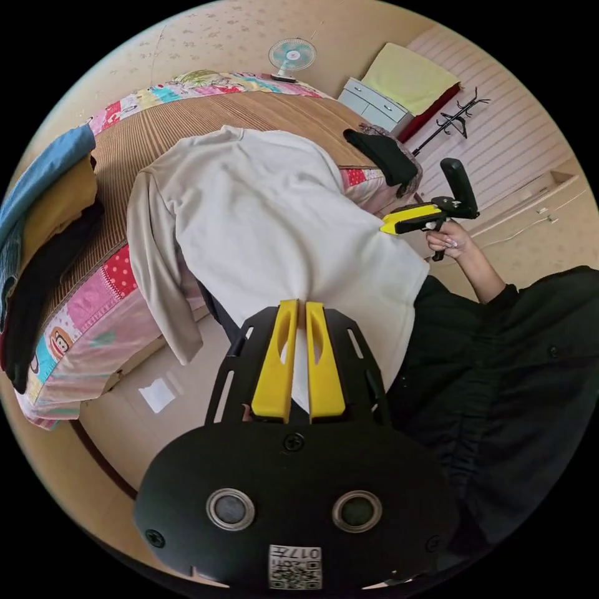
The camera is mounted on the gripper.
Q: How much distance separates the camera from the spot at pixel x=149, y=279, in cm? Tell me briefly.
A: Roughly 24.7 cm from the viewpoint.
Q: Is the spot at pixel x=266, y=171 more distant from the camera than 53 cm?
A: no
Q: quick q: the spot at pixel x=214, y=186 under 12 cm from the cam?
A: no
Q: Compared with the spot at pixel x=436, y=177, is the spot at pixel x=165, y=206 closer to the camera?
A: yes
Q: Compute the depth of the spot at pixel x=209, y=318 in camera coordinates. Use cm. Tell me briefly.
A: It's 84.1 cm away.
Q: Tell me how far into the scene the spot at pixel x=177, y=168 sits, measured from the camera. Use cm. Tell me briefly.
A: Somewhere near 25.1 cm.
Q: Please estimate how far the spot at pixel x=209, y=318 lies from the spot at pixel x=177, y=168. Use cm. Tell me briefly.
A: Straight line: 72.6 cm.
